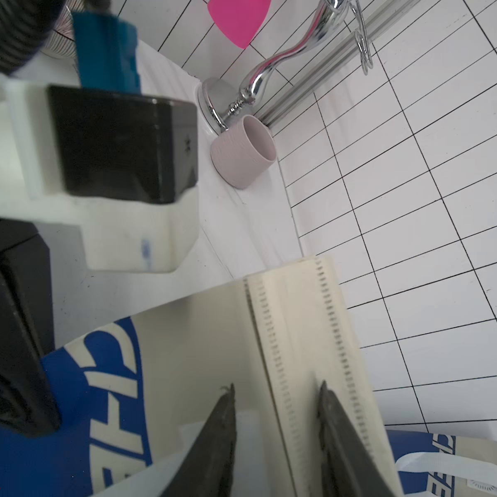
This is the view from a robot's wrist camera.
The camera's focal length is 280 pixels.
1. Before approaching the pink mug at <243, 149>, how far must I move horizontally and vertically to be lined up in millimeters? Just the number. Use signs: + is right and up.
(-63, 17)
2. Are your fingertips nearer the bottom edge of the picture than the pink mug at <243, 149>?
yes
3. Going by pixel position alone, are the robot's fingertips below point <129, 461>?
no
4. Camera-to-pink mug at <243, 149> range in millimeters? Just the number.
475
